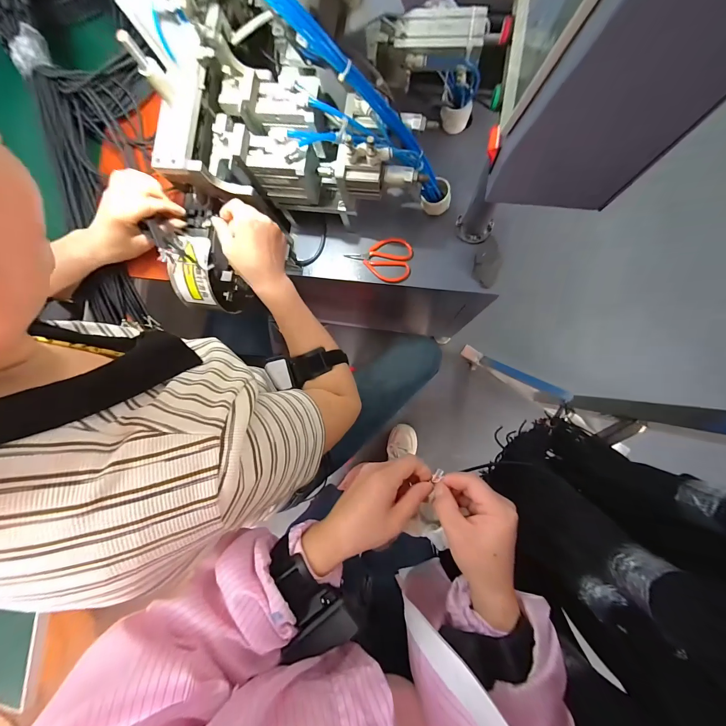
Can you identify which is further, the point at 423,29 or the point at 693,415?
the point at 693,415

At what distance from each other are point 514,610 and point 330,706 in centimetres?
16.6

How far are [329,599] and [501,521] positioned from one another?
162 mm

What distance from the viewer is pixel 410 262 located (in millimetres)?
618

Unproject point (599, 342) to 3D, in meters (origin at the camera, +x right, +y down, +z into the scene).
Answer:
(0.596, -0.051, 0.782)

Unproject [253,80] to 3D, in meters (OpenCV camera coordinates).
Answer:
(-0.139, -0.358, 0.393)

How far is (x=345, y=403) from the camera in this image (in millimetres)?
427

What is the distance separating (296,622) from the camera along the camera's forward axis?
262 millimetres

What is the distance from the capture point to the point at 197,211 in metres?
0.442

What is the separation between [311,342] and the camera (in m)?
0.421

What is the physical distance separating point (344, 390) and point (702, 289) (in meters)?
0.610

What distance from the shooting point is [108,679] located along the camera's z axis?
0.190 meters

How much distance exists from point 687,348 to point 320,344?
1.884 ft

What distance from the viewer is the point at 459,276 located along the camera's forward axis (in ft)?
1.808

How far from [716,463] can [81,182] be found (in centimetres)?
104.7

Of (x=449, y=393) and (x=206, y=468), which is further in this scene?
(x=449, y=393)

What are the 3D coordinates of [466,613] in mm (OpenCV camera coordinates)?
(93, 224, 277)

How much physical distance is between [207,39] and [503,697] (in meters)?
0.721

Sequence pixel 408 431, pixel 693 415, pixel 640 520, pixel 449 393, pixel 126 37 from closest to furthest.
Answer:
pixel 126 37 < pixel 640 520 < pixel 693 415 < pixel 408 431 < pixel 449 393

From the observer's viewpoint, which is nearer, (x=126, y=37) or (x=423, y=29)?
(x=126, y=37)

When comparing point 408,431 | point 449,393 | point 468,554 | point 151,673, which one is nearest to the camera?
point 151,673

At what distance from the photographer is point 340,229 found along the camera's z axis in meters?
0.549

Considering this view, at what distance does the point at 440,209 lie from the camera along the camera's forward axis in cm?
52.1
